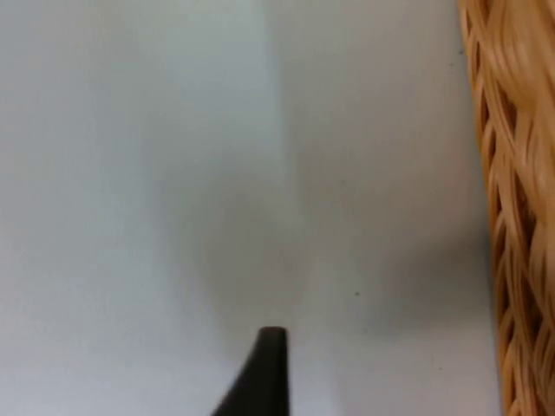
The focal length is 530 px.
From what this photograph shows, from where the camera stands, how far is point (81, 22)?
0.11 metres

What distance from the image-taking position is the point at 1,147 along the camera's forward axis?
0.11 metres

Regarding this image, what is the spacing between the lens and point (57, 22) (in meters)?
0.11

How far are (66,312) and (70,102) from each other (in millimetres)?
46

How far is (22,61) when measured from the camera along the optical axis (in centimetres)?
11.1

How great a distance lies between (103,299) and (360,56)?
0.265 feet

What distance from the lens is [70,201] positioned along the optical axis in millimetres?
116

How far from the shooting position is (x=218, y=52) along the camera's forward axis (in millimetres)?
119

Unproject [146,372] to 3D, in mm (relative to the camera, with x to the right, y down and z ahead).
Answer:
(-31, 36, 124)

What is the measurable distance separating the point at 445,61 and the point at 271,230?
5.8 cm

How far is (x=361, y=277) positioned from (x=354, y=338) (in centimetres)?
1.5

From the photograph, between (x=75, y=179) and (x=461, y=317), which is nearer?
(x=75, y=179)

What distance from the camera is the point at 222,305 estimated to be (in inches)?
4.94

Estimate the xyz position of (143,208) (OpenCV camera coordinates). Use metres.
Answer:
(-0.031, -0.002, 0.119)

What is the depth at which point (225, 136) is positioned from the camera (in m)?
0.12

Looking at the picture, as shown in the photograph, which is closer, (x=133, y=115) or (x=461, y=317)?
(x=133, y=115)

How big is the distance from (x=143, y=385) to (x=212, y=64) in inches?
2.95

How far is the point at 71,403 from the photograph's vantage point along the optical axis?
0.12 meters

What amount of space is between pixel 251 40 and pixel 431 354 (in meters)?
0.09

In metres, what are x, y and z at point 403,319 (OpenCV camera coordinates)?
(0.031, 0.026, 0.135)
